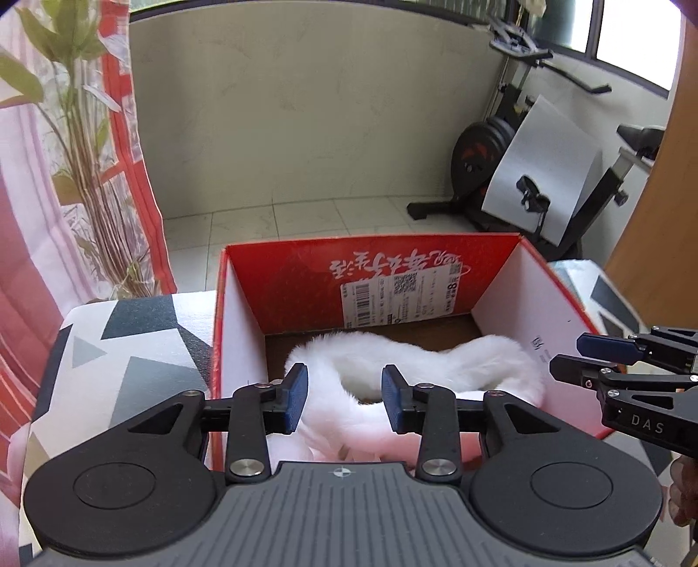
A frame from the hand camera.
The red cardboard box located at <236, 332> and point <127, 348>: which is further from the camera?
point <127, 348>
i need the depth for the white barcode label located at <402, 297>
Estimated at 335 millimetres.
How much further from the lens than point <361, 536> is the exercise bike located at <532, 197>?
By about 819 millimetres.
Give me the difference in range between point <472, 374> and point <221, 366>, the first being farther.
Roughly 83 millimetres farther from the camera.
